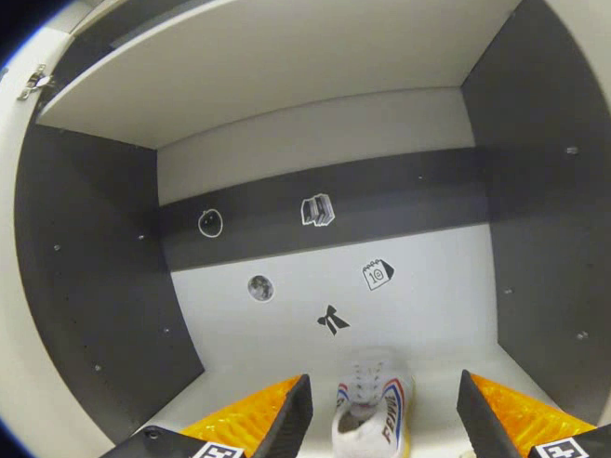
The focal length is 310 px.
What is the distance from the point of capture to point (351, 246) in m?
0.369

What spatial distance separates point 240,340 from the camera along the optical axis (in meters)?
0.414

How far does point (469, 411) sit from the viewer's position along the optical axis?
93mm

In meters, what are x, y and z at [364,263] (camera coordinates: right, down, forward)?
(0.074, 0.050, 0.365)

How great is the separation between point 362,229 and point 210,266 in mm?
229

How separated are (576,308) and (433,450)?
0.187m

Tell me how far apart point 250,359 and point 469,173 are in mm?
438

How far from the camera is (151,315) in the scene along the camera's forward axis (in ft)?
1.225

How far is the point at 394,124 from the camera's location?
13.93 inches

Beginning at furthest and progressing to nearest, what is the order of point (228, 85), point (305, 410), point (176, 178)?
1. point (176, 178)
2. point (228, 85)
3. point (305, 410)

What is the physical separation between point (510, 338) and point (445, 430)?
6.77 inches

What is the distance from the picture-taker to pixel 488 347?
31.9cm

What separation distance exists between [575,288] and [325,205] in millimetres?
298

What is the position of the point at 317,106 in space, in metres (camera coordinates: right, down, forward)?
(0.007, -0.193, 0.380)

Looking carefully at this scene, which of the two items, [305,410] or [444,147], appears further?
[444,147]

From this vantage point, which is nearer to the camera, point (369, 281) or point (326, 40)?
point (326, 40)

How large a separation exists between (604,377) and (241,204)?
0.449 meters

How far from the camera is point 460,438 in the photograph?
0.172 meters

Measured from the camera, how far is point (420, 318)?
0.349 meters

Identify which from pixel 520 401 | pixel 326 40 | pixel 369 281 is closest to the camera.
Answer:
pixel 520 401

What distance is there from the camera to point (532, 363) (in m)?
0.215

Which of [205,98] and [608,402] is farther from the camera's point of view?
[205,98]

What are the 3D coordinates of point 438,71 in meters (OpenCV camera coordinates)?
(0.148, -0.233, 0.295)
